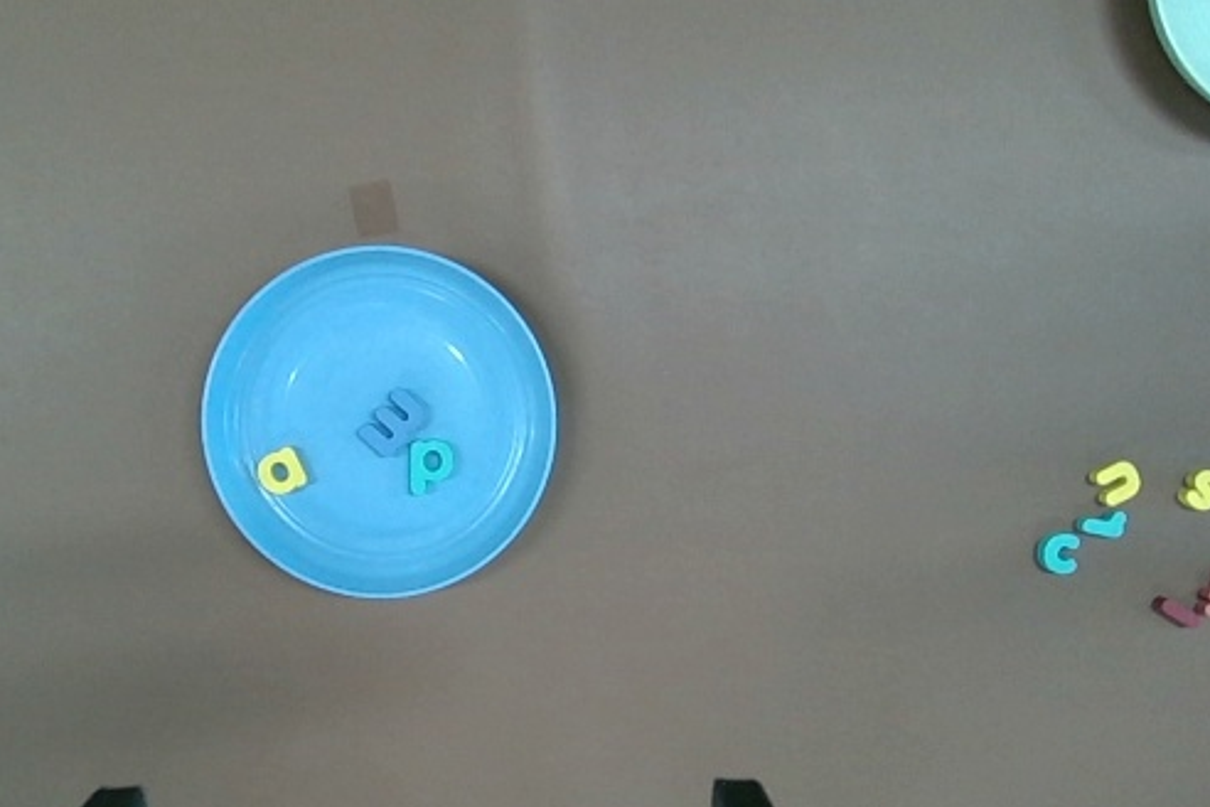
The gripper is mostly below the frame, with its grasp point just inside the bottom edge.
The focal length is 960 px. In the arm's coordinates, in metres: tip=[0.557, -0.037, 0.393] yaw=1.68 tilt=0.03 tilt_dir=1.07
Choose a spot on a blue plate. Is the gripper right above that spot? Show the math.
Blue plate: at (365, 338)
Where the gripper would land: (459, 476)
Error right in the image: about -0.053 m
Error up in the image: about 0.080 m
Image right, in the arm's axes = (cos(yaw), sin(yaw)) = (cos(1.68), sin(1.68)) = (-0.109, 0.994)
Image up, in the arm's axes = (-sin(yaw), cos(yaw)) = (-0.994, -0.109)
Move = error right * image right + error up * image up = -0.053 * (-0.109, 0.994) + 0.080 * (-0.994, -0.109) = (-0.074, -0.061) m
New position = tip + move = (0.557, -0.037) + (-0.074, -0.061) = (0.483, -0.098) m
Length of the move = sqrt((-0.074)^2 + (-0.061)^2) = 0.096 m
Lined up (within 0.02 m)? 0.096 >= 0.02, so no
